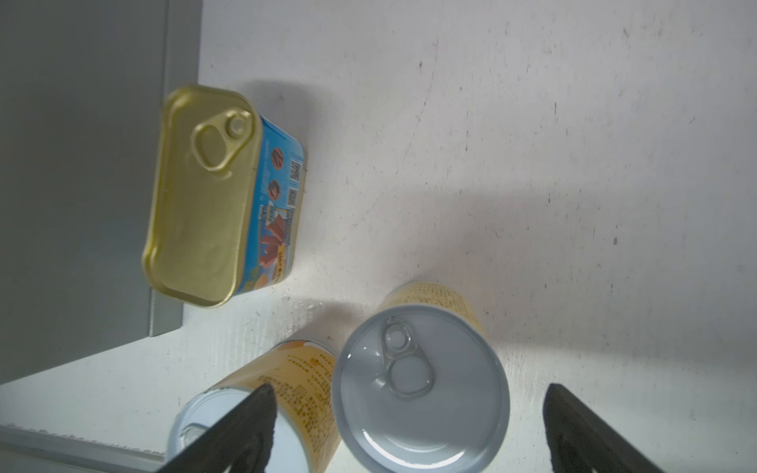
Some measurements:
Report the distance the covered fruit can at pixel 422,389 lies ahead of the fingertips along the gripper's heading. -> The covered fruit can at pixel 422,389 is 0.4 in ahead.
how far left or right do the fingers have to go to be in line with the covered fruit can at pixel 422,389 -> Roughly 0.3 in to the right.
